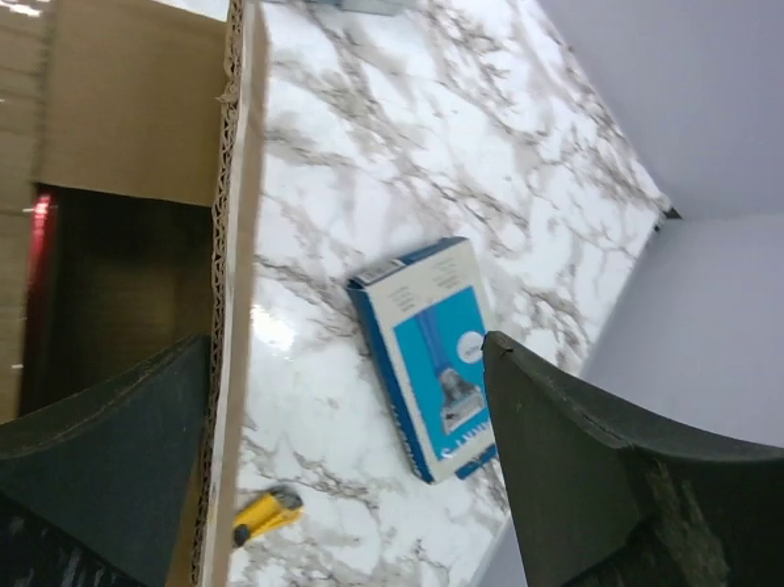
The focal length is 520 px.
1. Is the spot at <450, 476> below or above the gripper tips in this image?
below
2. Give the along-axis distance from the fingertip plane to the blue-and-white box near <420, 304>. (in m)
0.180
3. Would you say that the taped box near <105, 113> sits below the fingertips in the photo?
no
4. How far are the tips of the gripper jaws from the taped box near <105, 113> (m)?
0.121
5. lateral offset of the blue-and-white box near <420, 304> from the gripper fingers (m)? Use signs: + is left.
-0.053
